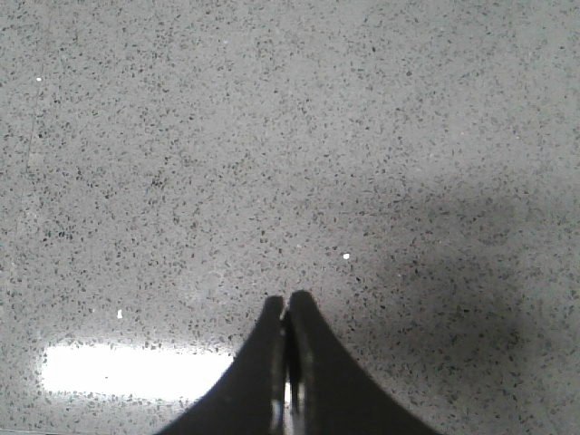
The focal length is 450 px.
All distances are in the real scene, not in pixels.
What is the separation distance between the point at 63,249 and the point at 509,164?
0.878 feet

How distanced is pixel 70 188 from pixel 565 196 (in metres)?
0.292

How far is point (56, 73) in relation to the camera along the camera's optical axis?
293 mm

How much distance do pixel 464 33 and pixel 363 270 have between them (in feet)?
0.530

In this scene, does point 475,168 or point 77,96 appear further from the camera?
point 77,96

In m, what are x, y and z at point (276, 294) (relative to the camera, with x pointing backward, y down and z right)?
(-0.255, 0.050, -0.006)

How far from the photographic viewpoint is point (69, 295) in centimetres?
26.2

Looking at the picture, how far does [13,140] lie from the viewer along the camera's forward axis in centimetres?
28.6

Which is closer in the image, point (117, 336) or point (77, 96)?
point (117, 336)

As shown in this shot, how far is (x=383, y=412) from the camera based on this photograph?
66 mm

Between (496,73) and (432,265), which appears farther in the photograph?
(496,73)

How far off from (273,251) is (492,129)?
0.488 ft

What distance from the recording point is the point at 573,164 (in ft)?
0.850

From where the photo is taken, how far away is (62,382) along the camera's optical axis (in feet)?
0.828

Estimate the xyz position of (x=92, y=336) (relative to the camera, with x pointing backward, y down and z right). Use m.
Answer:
(-0.257, 0.074, -0.111)

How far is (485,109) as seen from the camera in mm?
270

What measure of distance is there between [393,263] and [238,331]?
9.6 cm

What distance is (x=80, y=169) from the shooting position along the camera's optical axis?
0.914 feet

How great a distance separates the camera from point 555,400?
234 mm

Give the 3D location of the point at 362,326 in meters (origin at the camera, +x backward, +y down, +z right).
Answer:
(-0.248, 0.066, 0.042)

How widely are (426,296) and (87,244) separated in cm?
19.9
